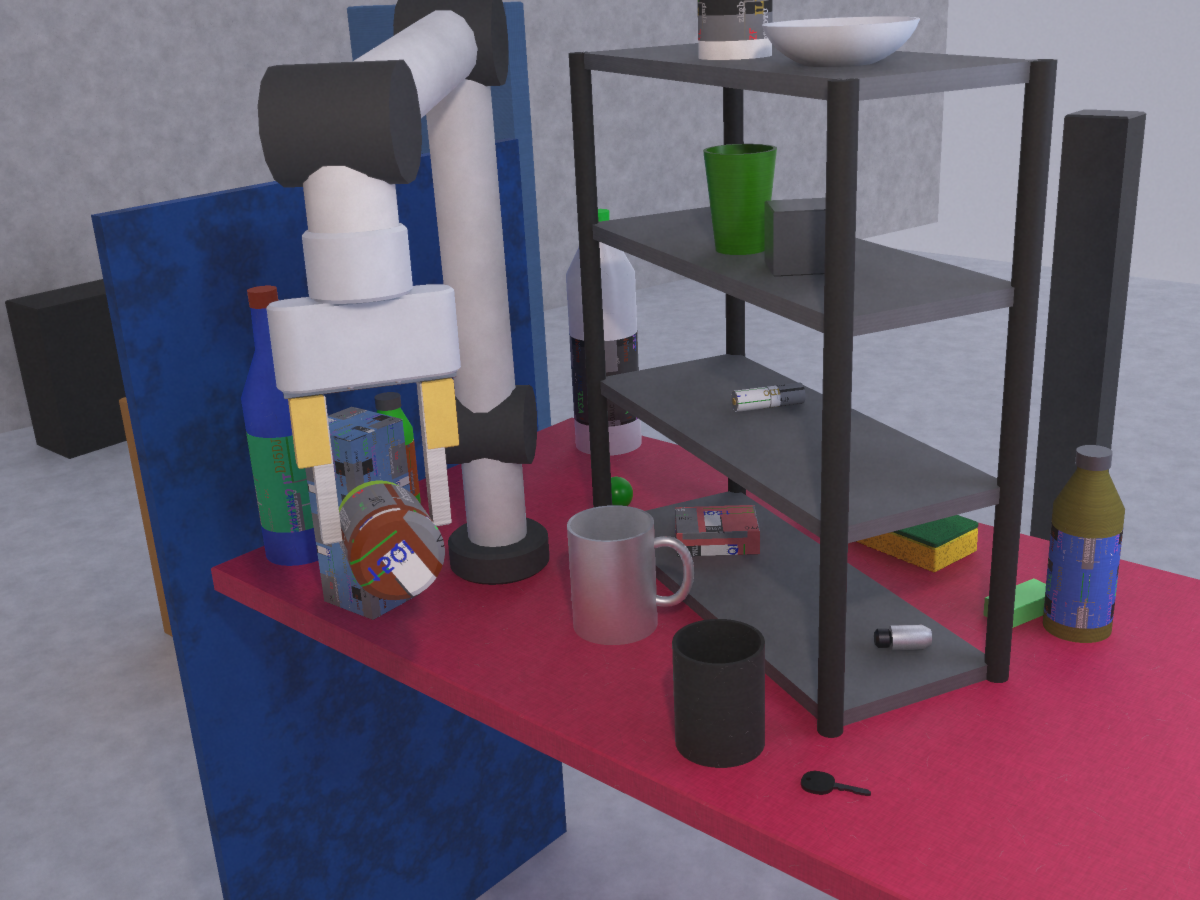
How far off is pixel (602,448) from the block at (795,236)? A rough figure will do.
42 cm

What's the distance to the box at (718,530) from the camera position? A rough figure will do.
132 cm

Please tell me whether the block at (795,236) or pixel (170,784) is farther from the camera.
pixel (170,784)

Which has more distance from the camera: the mug at (618,574) or pixel (602,448)?
pixel (602,448)

Which would the camera see as farther away: pixel (1092,612) or pixel (832,54)?
pixel (1092,612)

